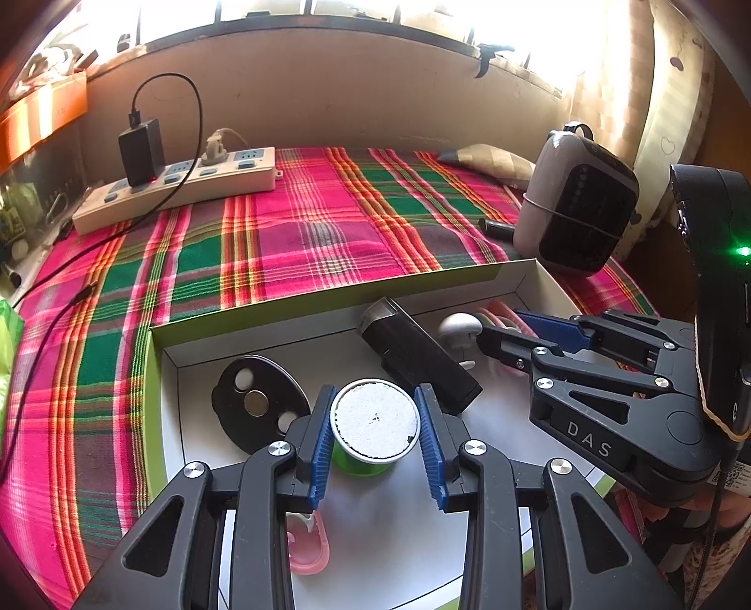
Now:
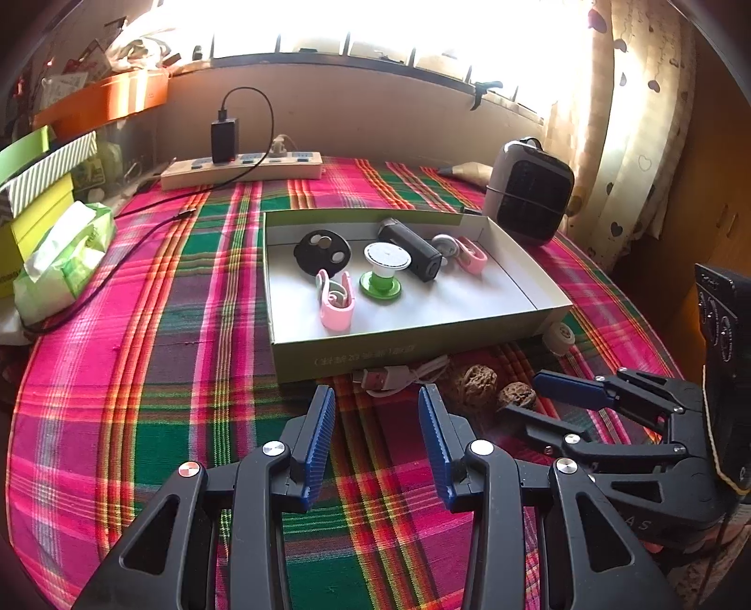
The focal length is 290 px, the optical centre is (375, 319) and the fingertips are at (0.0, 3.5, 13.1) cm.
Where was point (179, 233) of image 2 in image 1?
[76, 334]
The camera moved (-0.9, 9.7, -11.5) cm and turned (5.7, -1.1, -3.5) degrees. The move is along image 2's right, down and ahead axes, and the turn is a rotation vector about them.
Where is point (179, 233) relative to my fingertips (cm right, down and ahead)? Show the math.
Same point in image 1: (76, 334)
Lens distortion: too large to triangulate
Depth by eye: about 23.9 cm
Right of the camera: about -20.1 cm
Down from the camera: about -8.8 cm
From the fingertips = (right, down, depth) - fingertips = (-20.1, -8.8, 23.9) - (0.0, 3.5, 13.1) = (-20.1, -12.3, 10.8) cm
Between the fingers? no
